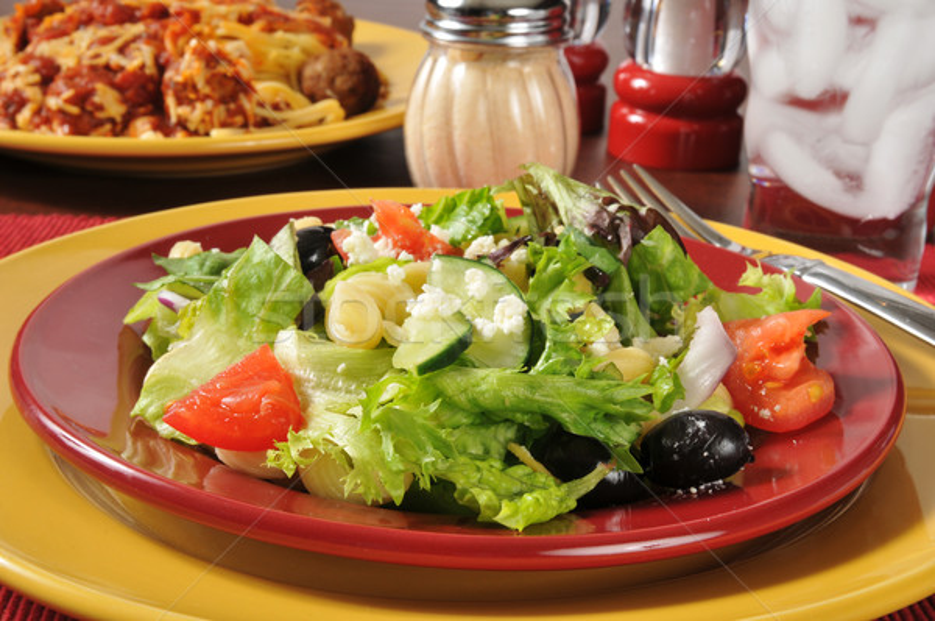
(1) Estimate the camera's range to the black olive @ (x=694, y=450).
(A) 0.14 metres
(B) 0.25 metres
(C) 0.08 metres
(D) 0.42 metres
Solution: (D) 0.42 metres
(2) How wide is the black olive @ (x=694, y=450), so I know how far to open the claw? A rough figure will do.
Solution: 0.02 metres.
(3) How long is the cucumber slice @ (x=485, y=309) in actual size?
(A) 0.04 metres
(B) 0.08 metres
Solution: (A) 0.04 metres
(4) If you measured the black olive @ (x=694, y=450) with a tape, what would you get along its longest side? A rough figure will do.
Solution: 0.03 metres.
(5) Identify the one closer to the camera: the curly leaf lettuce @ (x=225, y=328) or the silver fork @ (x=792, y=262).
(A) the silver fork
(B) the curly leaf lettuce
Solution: (B) the curly leaf lettuce
